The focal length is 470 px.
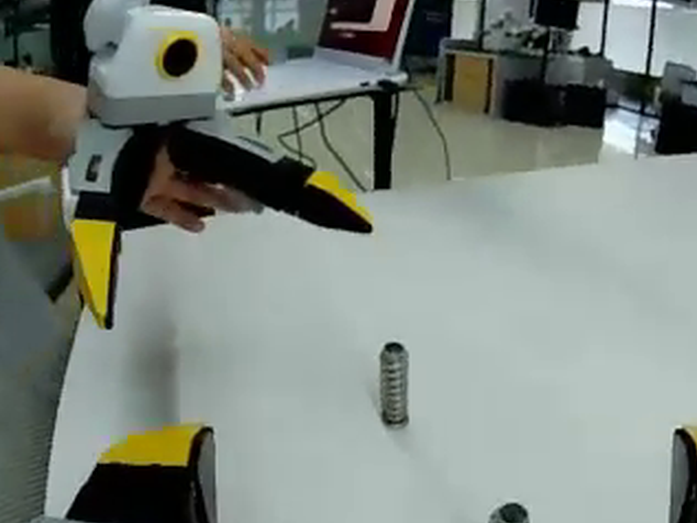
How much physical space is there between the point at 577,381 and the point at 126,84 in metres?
0.331

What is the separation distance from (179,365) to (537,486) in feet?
0.843

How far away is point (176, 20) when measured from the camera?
8.44 inches

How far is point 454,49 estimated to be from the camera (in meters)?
4.710

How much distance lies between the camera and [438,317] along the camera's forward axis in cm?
36.8

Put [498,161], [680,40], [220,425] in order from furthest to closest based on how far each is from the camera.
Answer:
[680,40], [498,161], [220,425]

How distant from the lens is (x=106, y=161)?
211 mm

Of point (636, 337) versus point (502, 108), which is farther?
point (502, 108)

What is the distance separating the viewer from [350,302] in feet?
1.308

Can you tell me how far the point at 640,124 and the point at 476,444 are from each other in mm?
4977

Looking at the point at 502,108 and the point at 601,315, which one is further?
the point at 502,108

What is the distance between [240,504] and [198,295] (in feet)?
0.770

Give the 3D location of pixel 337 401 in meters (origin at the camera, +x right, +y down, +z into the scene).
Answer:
(-0.009, 0.089, 0.291)

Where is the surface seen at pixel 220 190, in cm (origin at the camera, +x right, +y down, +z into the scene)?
(-8.6, -4.7, 30.2)

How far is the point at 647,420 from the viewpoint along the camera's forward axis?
238 millimetres

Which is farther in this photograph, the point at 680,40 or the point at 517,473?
the point at 680,40

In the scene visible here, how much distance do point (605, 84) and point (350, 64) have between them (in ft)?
15.742

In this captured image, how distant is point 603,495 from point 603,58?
537.1cm

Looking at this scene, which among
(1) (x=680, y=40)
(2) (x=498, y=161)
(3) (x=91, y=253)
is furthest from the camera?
(1) (x=680, y=40)

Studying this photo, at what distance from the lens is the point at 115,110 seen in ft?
0.719

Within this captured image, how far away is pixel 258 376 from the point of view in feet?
1.040

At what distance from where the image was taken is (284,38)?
4874 mm

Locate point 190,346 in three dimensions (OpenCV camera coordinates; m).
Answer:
(-0.126, 0.067, 0.350)
